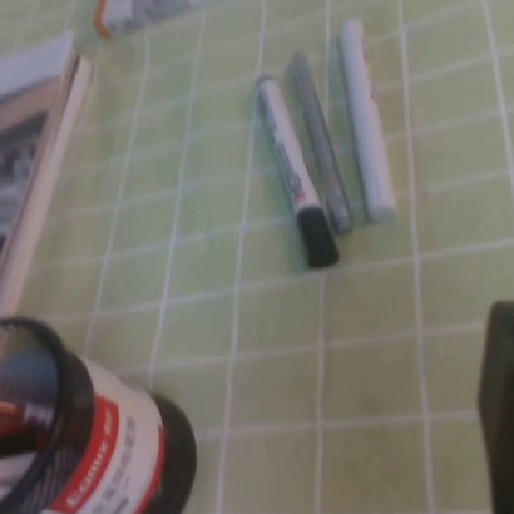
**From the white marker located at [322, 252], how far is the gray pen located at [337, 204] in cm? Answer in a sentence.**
The Euclidean distance from the white marker located at [322, 252] to the gray pen located at [337, 204] measures 3 centimetres.

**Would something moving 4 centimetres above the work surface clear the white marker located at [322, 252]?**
Yes.

